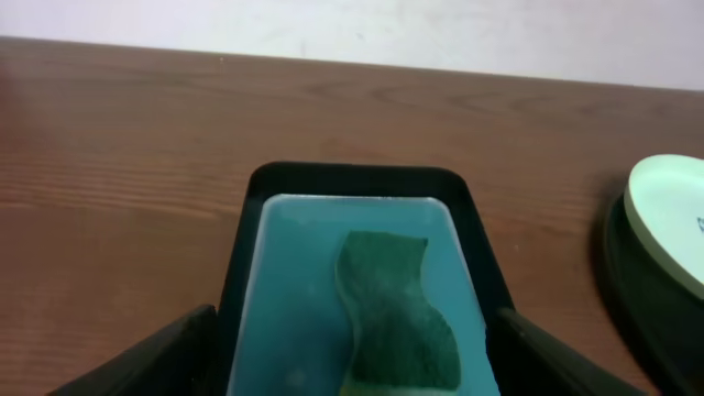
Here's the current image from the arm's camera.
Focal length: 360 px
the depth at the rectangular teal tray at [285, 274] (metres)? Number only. 0.270
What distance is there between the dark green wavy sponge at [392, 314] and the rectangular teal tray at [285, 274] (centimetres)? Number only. 8.8
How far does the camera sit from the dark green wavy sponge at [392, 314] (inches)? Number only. 9.0
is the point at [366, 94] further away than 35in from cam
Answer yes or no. No
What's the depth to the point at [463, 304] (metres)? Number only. 0.266
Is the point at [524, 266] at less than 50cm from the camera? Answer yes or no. Yes
